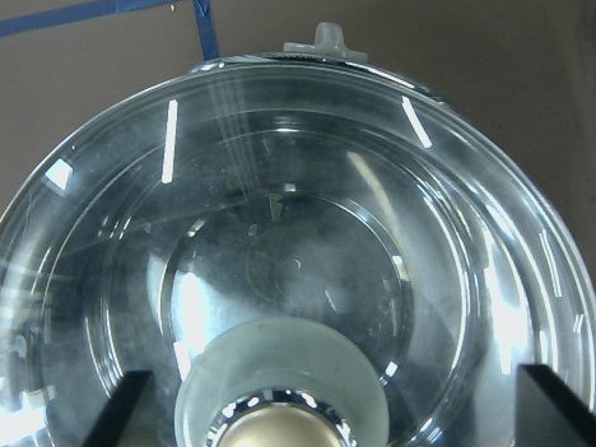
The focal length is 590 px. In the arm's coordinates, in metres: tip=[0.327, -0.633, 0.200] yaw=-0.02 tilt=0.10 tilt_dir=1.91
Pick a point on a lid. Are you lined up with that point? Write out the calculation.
Lid: pixel (256, 187)
Going straight down, the gripper lands at: (328, 350)
Gap right in the image: about -0.032 m
Gap up in the image: about 0.046 m
Image right, in the arm's axes = (cos(yaw), sin(yaw)) = (cos(-0.02), sin(-0.02)) = (1.000, -0.020)
Image up, in the arm's axes = (-sin(yaw), cos(yaw)) = (0.020, 1.000)
Move = gap right * image right + gap up * image up = -0.032 * (1.000, -0.020) + 0.046 * (0.020, 1.000) = (-0.031, 0.047) m
Target = tip + move = (0.327, -0.633) + (-0.031, 0.047) = (0.296, -0.586) m
Length of the move = sqrt((-0.031)^2 + 0.047^2) = 0.056 m
Lined up (within 0.02 m)? 0.056 >= 0.02, so no
